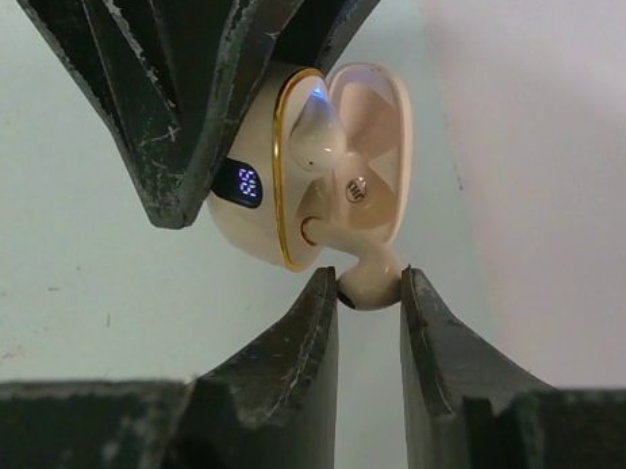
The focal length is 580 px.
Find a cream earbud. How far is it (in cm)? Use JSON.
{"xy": [318, 138], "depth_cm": 13.4}
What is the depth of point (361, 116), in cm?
14.8
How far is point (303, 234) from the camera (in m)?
0.150
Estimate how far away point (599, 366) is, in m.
0.690
